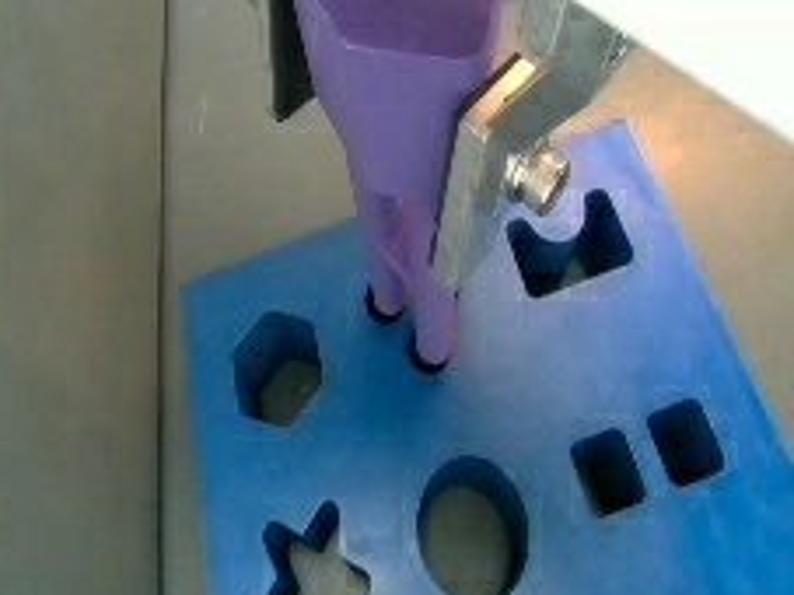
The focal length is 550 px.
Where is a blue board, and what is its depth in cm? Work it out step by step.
Location: (638, 470)
Edge pixels: (198, 460), (766, 416)
Span in pixels = sqrt((766 - 198)**2 + (460 - 416)**2) = 570 px
True span ~ 23.2 cm
Depth = focal length * true span / span in pixels = 550 * 23.2 / 570 = 22.4 cm
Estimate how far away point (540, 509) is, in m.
0.214
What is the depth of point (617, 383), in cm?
22.7
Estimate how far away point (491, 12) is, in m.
0.130
